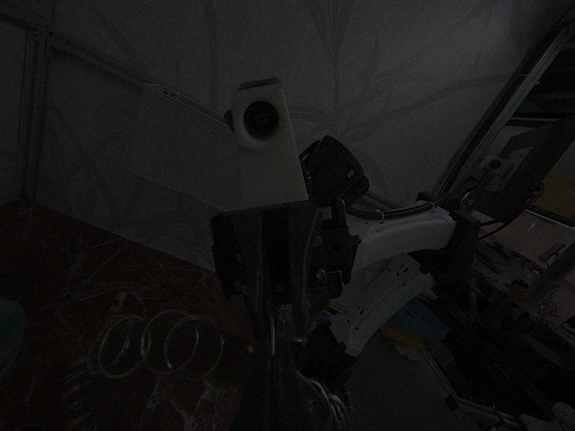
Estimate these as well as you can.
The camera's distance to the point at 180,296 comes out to 55.2 cm.
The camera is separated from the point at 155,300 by 51.3 cm.
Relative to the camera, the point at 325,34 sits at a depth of 55.8 cm.
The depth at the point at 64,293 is 42.4 cm.
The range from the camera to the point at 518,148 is 70.1 cm.
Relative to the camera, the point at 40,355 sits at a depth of 33.7 cm.
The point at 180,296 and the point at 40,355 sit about 24.4 cm from each other.
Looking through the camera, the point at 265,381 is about 7.1 cm away.
